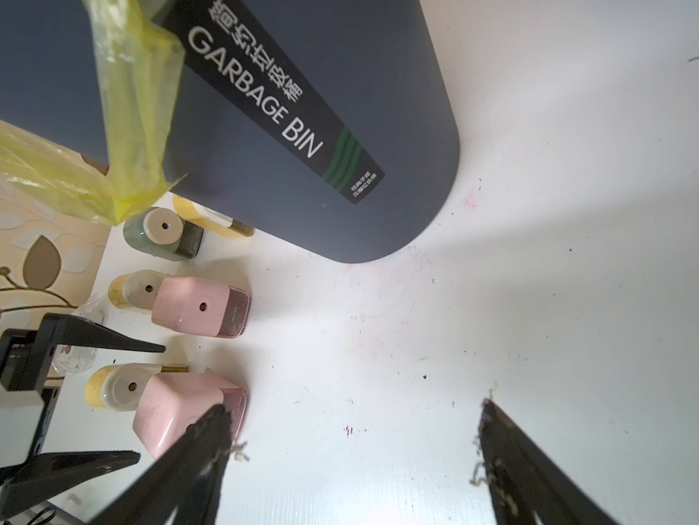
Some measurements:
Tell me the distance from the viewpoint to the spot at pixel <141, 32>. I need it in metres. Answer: Its depth is about 0.076 m.
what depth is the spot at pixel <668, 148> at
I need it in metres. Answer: The camera is 0.177 m from the spot at pixel <668, 148>.
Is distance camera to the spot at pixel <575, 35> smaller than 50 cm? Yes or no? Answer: Yes
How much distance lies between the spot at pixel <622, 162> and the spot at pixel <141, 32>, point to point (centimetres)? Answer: Around 25.8 cm.
